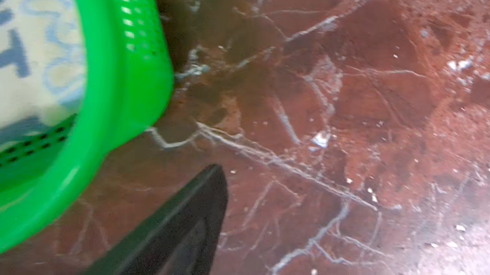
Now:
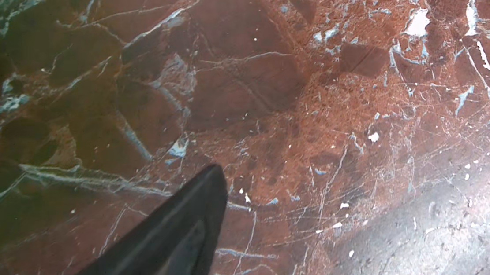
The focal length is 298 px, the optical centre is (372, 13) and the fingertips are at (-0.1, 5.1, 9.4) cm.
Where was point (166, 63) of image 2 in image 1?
[318, 62]
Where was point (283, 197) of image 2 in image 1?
[405, 205]
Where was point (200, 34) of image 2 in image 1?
[348, 41]
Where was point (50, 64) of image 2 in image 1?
[226, 43]
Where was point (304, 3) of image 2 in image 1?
[442, 31]
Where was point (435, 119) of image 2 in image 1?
out of view
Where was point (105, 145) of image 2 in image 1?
[262, 122]
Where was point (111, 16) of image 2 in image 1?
[277, 12]
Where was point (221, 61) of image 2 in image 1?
[364, 70]
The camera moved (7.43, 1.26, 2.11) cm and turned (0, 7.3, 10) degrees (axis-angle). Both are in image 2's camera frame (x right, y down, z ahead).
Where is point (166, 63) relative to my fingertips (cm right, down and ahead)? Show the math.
Match in image 1: (318, 62)
Lens distortion: small
Corrected for the turn = (318, 62) rotated by (0, -7.3, -10) degrees = (288, 76)
Parallax in x = 288 − 166 = 122 px
Pixels from centre = 288 − 372 = -84 px
Depth = (focal length × move right − pixels from centre × move ahead) ÷ parallax = (298 × 7.43 − (-84) × 2.11) ÷ 122 = (2214.14 − (-177.24)) ÷ 122 = 2391.38 ÷ 122 = 19.6 cm
Right of the camera ≈ -13.6 cm
Down from the camera ≈ 3.1 cm
Offset = (right, down, depth) − fingertips = (-13.6, 3.1, 19.6) − (-0.1, 5.1, 9.4) = (-13.5, -2.0, 10.2) cm
Between the fingers? no
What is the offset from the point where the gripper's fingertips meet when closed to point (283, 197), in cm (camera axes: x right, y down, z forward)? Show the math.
Match in image 1: (405, 205)
Lens distortion: small
Corrected for the turn = (405, 205) rotated by (0, -7.3, -10) degrees = (399, 197)
Parallax in x = 399 − 283 = 116 px
Pixels from centre = 399 − 372 = 27 px
Depth = (focal length × move right − pixels from centre × move ahead) ÷ parallax = (298 × 7.43 − 27 × 2.11) ÷ 116 = (2214.14 − 56.97) ÷ 116 = 2157.17 ÷ 116 = 18.6 cm
Right of the camera ≈ -5.6 cm
Down from the camera ≈ 10.8 cm
Offset = (right, down, depth) − fingertips = (-5.6, 10.8, 18.6) − (-0.1, 5.1, 9.4) = (-5.5, 5.7, 9.2) cm
Between the fingers? no
